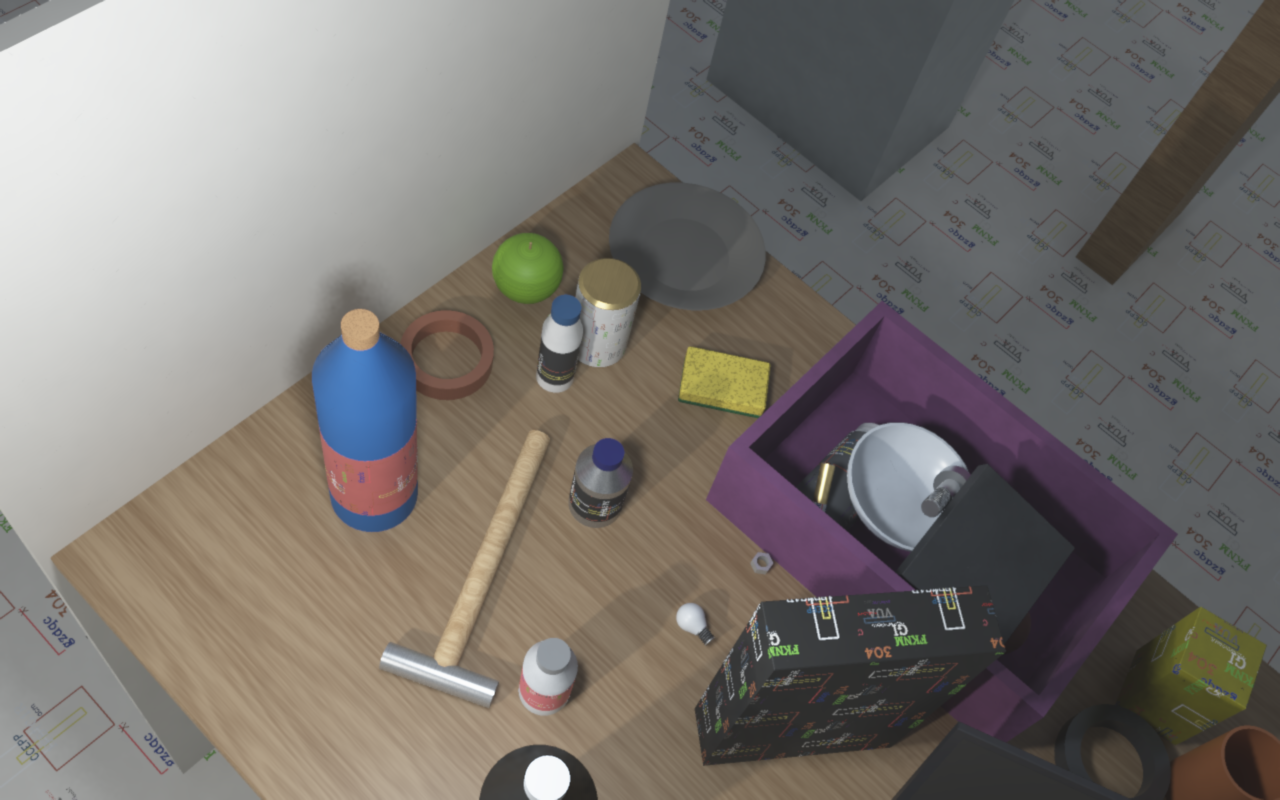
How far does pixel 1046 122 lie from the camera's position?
112.67 inches

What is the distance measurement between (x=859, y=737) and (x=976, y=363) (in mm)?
1454

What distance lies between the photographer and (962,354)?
2.493 metres

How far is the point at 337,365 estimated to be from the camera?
1.036 meters

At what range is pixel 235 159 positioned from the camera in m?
1.003

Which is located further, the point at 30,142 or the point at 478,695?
the point at 478,695

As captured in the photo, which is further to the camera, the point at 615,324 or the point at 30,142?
the point at 615,324

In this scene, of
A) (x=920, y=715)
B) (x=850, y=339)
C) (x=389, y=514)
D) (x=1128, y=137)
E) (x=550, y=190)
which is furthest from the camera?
(x=1128, y=137)

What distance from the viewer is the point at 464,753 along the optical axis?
3.799 feet

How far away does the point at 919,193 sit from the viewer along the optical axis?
2.695 m

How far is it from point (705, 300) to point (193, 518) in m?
0.603

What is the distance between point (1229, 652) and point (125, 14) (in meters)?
1.082

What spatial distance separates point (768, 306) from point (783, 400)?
0.234m

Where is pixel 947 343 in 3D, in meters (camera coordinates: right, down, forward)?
(0.616, -0.113, 2.501)

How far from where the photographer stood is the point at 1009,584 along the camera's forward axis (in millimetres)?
1216

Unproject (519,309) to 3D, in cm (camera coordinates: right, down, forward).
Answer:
(-13.7, -10.3, 141.5)

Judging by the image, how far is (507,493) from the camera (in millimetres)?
1271
